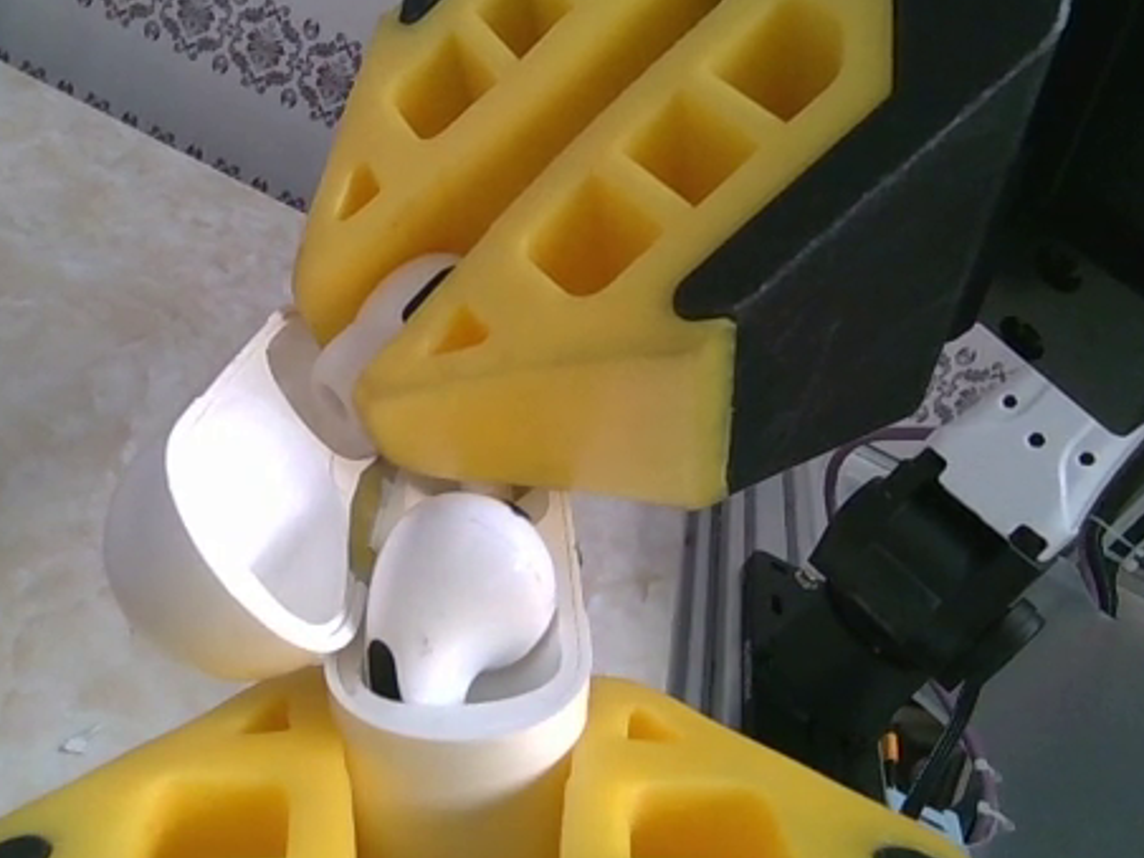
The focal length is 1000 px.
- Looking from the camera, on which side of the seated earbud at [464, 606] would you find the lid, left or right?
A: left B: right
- A
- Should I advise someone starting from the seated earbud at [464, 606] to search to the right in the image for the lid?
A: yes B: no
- B
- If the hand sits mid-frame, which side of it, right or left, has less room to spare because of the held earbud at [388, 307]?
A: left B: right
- A
